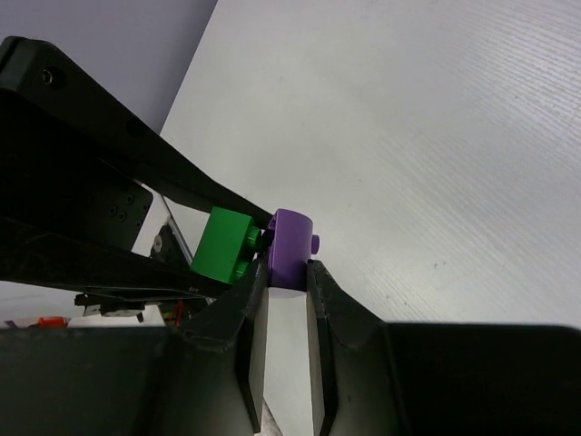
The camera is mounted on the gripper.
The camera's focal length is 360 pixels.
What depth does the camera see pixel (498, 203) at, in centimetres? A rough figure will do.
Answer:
Somewhere near 26 cm.
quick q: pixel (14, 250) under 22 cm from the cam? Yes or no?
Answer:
Yes.
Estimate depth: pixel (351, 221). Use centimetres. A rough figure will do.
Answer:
35 cm from the camera.
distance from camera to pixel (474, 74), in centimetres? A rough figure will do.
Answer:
The depth is 28 cm.
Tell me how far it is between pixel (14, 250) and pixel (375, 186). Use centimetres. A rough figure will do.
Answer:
About 28 cm apart.
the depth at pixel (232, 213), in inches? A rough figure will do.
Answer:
About 6 in from the camera.
